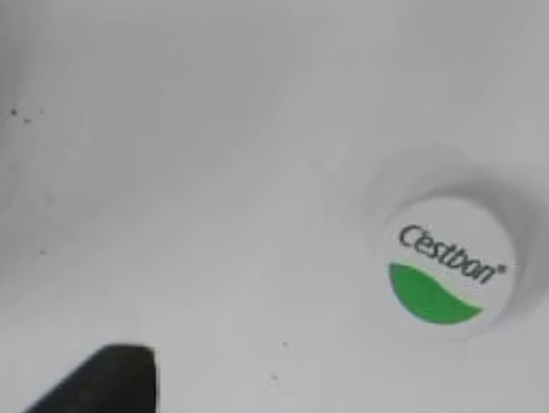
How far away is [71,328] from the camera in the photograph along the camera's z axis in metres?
0.240

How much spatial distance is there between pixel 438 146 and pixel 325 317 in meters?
0.044

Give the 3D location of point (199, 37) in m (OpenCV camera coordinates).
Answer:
(-0.016, -0.036, 0.228)

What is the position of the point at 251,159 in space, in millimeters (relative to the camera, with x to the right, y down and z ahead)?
(-5, -10, 228)

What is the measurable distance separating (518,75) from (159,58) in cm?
7.6

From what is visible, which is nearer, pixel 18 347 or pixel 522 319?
pixel 522 319

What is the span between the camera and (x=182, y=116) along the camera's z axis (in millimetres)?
230

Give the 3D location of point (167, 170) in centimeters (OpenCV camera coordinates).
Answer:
(-2.3, -0.8, 23.2)

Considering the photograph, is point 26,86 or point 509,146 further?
point 26,86

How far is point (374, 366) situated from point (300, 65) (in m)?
0.067

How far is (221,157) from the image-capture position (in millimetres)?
229

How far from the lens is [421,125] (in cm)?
21.9

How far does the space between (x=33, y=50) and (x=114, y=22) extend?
1.9 cm

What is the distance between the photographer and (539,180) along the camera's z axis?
0.704 ft

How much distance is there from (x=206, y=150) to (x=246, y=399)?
55 millimetres

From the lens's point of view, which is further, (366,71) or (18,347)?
(18,347)

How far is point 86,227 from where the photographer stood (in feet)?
0.779

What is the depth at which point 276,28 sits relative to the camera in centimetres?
22.4

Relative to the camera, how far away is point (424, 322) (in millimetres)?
211

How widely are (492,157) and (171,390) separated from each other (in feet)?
0.285

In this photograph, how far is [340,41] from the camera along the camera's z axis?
0.726 feet
